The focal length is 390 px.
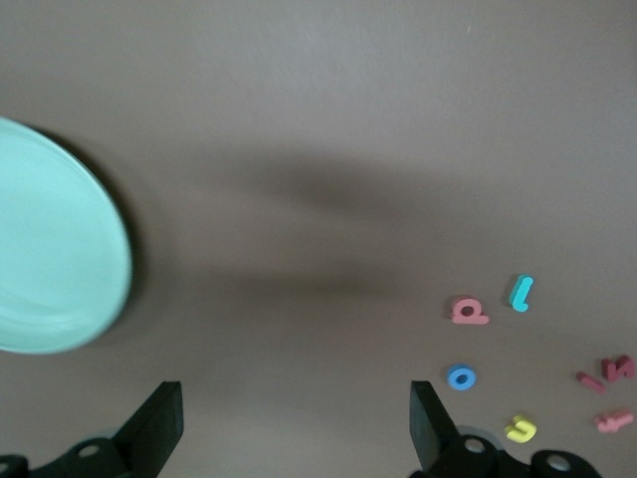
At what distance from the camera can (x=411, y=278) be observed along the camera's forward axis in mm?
337

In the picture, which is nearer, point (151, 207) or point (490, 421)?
point (151, 207)

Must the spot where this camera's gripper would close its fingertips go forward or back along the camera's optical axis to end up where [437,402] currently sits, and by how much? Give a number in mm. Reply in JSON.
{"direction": "back", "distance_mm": 34}

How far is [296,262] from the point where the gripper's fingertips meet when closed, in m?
0.176

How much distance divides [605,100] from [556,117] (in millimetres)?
36

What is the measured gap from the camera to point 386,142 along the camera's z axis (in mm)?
300

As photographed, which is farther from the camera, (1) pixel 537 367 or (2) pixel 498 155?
(1) pixel 537 367

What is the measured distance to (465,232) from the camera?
1.058 feet

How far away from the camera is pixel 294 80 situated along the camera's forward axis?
0.287 m

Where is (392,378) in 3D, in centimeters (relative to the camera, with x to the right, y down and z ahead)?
(6.9, 13.1, 37.1)

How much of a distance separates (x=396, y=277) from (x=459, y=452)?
0.783 ft

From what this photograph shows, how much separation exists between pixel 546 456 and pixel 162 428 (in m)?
0.117

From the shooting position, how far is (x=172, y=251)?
0.332 m

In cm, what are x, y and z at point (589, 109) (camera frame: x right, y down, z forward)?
(20.3, -10.2, 28.9)

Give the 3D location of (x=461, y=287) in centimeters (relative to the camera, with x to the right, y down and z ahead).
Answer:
(12.3, 3.9, 33.9)

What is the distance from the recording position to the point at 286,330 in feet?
1.167

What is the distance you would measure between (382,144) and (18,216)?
0.306 meters

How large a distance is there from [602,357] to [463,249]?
0.179 metres

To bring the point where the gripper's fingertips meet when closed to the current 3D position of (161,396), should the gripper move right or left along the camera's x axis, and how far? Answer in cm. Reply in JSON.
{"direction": "left", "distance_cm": 4.6}

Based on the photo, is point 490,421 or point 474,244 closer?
point 474,244

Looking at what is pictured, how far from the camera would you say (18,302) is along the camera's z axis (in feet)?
1.125

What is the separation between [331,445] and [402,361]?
12.3 cm

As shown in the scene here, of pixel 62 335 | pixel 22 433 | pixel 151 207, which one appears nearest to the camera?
pixel 151 207

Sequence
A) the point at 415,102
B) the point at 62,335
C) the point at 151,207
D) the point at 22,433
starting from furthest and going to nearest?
1. the point at 22,433
2. the point at 62,335
3. the point at 151,207
4. the point at 415,102

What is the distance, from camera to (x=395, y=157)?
304 millimetres

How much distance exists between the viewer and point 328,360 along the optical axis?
0.366 meters

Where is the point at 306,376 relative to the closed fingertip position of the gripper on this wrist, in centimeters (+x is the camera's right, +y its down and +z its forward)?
(-0.5, 6.7, 20.8)
